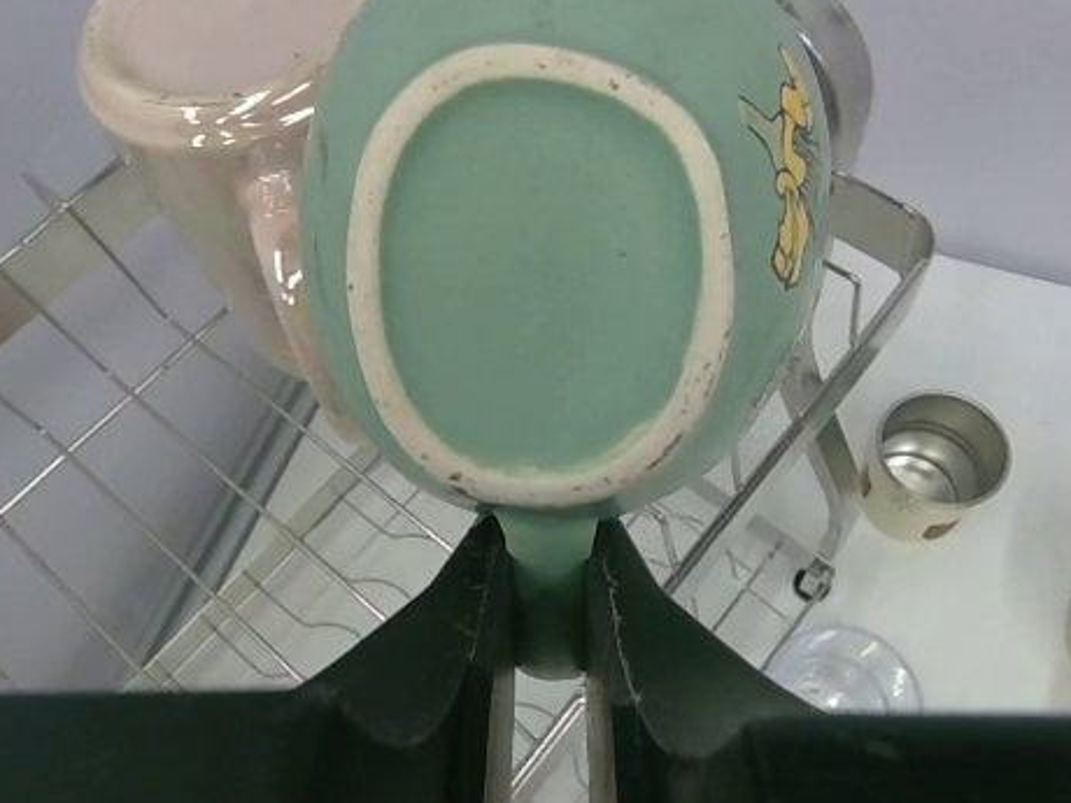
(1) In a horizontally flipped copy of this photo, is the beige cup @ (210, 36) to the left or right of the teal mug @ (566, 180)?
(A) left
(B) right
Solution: B
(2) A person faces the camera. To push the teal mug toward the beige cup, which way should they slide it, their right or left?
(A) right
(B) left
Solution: A
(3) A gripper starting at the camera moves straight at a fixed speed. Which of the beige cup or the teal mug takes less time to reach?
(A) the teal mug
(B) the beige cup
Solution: A
